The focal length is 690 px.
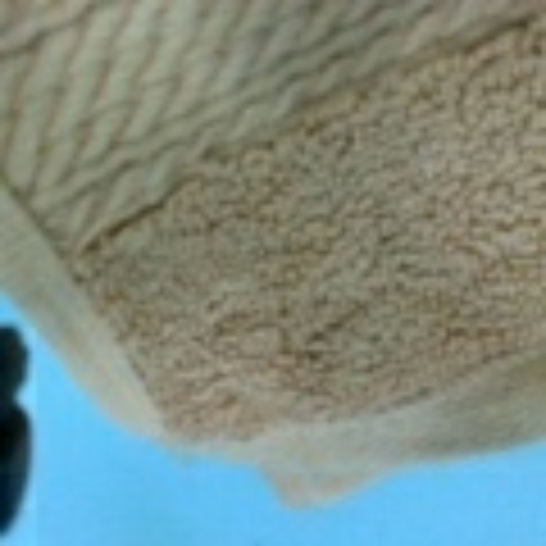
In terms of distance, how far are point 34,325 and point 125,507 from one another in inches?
2.63

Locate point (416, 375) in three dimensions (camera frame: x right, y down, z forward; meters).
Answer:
(0.018, 0.012, 0.100)

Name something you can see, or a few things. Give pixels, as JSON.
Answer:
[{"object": "woven border band", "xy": [184, 102]}]

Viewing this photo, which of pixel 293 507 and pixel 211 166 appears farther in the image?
pixel 293 507

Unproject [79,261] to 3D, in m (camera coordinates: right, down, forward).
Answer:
(-0.026, -0.004, 0.085)

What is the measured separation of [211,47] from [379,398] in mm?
54

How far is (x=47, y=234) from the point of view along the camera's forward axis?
81 mm

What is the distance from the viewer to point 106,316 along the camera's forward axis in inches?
3.55

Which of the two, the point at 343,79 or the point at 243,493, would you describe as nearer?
the point at 343,79

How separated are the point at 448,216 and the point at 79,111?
0.05 m

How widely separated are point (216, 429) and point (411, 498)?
6.4 cm

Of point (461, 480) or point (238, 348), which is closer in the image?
point (238, 348)

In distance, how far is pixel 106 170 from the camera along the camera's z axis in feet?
0.26

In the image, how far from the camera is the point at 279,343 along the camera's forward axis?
98 mm

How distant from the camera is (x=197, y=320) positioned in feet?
0.31

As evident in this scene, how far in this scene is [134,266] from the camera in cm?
8.7

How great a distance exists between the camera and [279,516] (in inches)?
5.87

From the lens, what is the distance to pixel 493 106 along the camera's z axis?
8.7 cm
